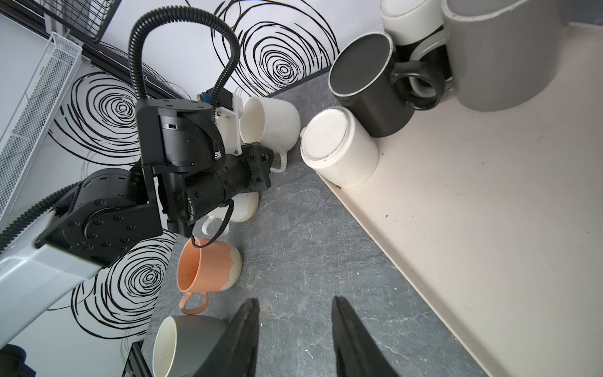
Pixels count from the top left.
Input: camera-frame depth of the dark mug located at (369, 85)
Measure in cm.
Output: 22.7 centimeters
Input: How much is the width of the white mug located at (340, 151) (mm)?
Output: 77 millimeters
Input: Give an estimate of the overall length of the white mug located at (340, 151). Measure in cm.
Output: 10.8 centimeters
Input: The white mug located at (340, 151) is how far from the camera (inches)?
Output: 9.8 inches
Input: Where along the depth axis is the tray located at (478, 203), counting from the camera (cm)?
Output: 21.2 centimeters
